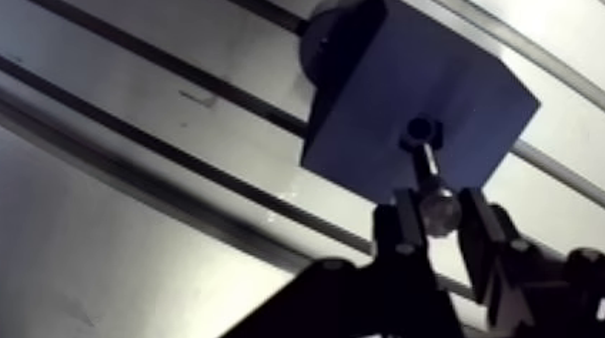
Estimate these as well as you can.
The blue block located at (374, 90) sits 0.211m from the camera.
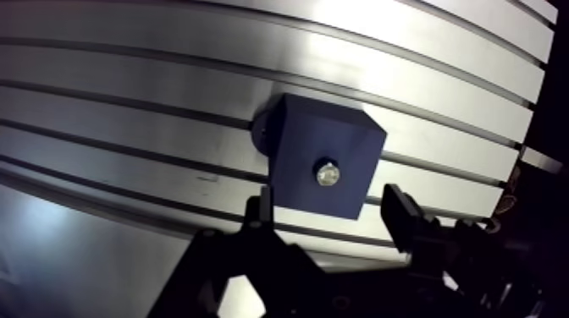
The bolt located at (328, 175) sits 0.226m from the camera.
